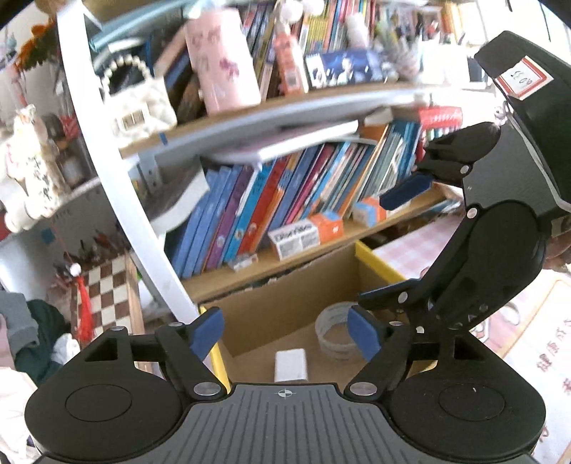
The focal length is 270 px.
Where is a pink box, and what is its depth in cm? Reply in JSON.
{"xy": [221, 57], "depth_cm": 29.1}
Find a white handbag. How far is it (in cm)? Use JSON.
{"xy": [140, 99], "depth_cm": 29.7}
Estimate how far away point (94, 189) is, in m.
0.546
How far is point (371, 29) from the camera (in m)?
0.406
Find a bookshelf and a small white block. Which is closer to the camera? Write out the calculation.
Bookshelf: at (286, 257), depth ≈ 51.1 cm
Small white block: at (290, 363), depth ≈ 32.9 cm
Depths: 32.9 < 51.1
Closer: small white block
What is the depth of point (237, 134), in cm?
59.3
